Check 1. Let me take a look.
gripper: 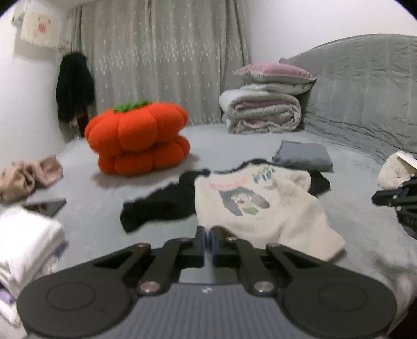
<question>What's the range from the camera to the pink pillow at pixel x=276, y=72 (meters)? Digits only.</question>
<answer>1.008</answer>
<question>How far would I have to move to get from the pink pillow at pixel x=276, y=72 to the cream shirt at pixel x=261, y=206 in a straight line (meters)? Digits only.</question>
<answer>1.012</answer>
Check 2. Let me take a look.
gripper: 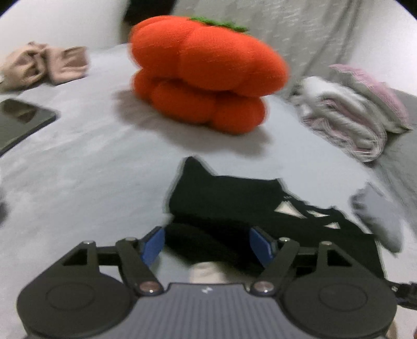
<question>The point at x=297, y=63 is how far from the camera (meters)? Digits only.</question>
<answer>1.743</answer>
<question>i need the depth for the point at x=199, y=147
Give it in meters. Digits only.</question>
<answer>0.340</answer>
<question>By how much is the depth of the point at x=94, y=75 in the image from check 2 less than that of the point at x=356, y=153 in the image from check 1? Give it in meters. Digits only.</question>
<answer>0.167</answer>
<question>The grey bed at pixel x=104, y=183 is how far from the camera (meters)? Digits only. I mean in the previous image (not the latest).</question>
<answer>0.586</answer>
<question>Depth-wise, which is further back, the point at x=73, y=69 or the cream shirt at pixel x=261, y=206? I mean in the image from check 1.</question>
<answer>point at x=73, y=69</answer>
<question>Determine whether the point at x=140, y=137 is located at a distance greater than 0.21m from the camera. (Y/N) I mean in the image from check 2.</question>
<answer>Y.</answer>
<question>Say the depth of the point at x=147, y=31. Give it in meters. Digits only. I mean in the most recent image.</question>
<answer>0.253</answer>
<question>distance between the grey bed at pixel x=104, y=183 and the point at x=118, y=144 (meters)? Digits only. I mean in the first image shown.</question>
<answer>0.155</answer>
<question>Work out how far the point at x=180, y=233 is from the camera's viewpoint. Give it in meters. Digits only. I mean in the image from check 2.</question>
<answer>0.170</answer>
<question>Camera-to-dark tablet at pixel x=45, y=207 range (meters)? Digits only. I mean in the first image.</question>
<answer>0.427</answer>
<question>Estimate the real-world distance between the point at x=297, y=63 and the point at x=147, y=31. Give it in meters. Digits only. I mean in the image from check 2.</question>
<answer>2.174</answer>
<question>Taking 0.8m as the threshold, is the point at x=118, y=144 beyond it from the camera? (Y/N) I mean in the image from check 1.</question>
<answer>N.</answer>
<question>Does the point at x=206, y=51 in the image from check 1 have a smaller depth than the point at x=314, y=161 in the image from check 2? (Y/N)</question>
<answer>N.</answer>
